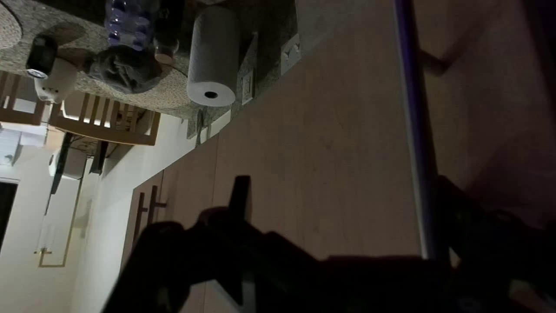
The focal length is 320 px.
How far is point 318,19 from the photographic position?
0.777 m

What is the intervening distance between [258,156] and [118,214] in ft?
8.684

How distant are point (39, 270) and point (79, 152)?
132.5cm

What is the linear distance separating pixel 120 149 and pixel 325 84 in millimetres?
3201

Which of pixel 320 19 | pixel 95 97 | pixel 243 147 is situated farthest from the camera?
pixel 95 97

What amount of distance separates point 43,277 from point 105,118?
110.20 inches

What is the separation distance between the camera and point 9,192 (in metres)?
3.389

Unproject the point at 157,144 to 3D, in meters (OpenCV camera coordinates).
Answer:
(-0.777, -0.078, 2.026)

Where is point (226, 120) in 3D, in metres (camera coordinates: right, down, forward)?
(-0.209, -0.143, 1.242)

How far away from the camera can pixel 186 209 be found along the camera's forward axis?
553 mm

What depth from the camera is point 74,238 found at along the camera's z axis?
142.49 inches

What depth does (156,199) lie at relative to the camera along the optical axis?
70.2cm

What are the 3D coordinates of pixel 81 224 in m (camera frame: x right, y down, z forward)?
(-2.302, 0.784, 3.684)

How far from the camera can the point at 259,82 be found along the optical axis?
1.066 metres

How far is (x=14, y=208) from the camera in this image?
3390mm

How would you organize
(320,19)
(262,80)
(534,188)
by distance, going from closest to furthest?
1. (534,188)
2. (320,19)
3. (262,80)

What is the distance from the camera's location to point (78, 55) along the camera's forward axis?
1.093 m

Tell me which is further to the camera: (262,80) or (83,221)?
(83,221)

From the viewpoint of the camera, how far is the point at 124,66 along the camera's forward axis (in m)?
1.052

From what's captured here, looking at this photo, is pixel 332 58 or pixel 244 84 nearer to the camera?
pixel 332 58

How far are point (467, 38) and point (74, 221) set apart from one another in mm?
4317

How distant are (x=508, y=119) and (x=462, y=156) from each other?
31 millimetres

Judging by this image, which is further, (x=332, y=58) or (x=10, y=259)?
(x=10, y=259)
